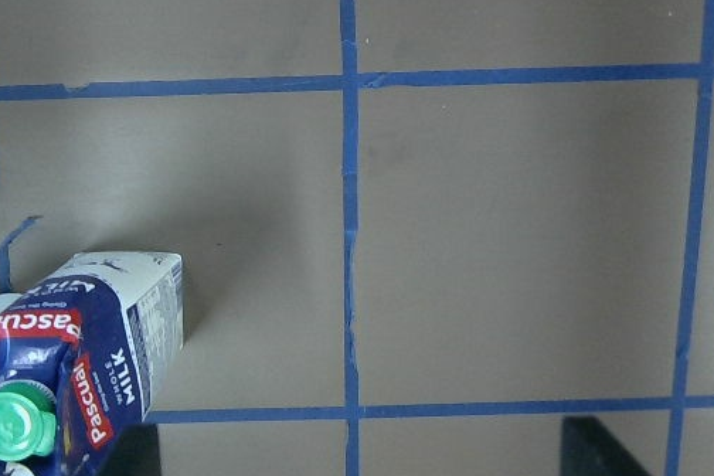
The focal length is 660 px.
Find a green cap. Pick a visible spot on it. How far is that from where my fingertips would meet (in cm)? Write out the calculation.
Where the fingertips would meet: pixel (355, 434), depth ≈ 16.0 cm
Green cap: pixel (16, 420), depth ≈ 27.3 cm
Forward = object depth − fingertip depth = 27.3 − 16.0 = 11.3 cm
Right of the fingertips ≈ -13.3 cm
Down from the fingertips ≈ 3.5 cm
Distance = √(forward² + right² + down²) = √(11.3² + (-13.3)² + 3.5²) = 17.8 cm
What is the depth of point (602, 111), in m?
0.439
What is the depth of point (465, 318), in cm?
46.6
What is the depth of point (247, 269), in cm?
46.1
